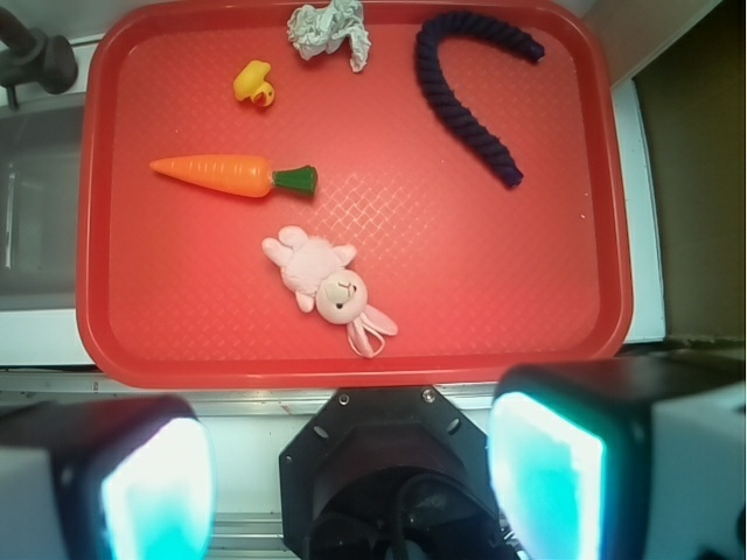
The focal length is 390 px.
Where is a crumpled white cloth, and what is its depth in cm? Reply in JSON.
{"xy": [328, 29], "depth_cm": 26.3}
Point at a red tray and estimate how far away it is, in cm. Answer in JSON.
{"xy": [503, 280], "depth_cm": 28.6}
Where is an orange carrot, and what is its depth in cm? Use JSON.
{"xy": [229, 175], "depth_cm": 27.1}
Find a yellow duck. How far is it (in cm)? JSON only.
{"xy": [253, 83], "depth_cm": 27.3}
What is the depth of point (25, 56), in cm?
26.5
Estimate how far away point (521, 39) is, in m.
0.290
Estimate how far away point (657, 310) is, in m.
0.297
